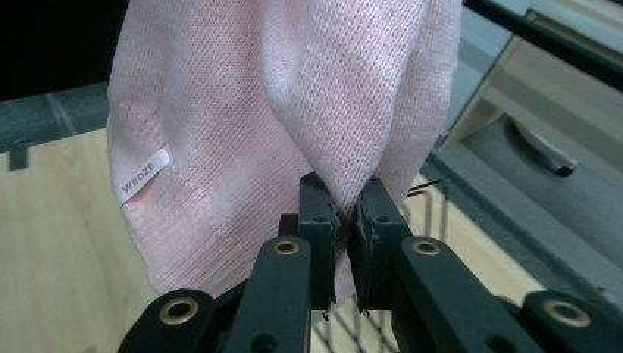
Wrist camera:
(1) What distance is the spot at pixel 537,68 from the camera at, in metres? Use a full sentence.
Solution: Looking through the camera, the spot at pixel 537,68 is about 1.162 metres away.
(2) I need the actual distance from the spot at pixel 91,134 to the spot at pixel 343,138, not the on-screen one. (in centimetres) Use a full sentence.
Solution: The distance from the spot at pixel 91,134 to the spot at pixel 343,138 is 52.8 centimetres.
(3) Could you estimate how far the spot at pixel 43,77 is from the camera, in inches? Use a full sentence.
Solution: The depth of the spot at pixel 43,77 is 51.3 inches.
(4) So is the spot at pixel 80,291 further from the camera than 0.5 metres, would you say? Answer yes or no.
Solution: No
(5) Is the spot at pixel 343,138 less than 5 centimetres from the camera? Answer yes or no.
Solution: No
